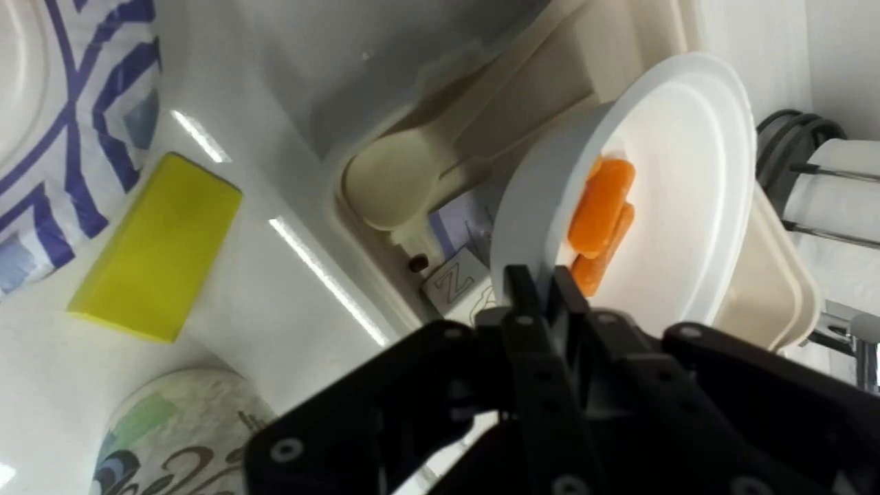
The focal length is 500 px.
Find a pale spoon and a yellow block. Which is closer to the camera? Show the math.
Pale spoon: pixel (391, 178), depth ≈ 21.6 cm
Yellow block: pixel (158, 248), depth ≈ 17.0 cm
Compare the depths: 17.0 < 21.6
Answer: yellow block
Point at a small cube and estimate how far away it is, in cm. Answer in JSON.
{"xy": [454, 284], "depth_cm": 24.2}
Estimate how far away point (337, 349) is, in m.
0.239
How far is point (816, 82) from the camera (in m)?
0.425
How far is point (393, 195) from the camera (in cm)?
21.8
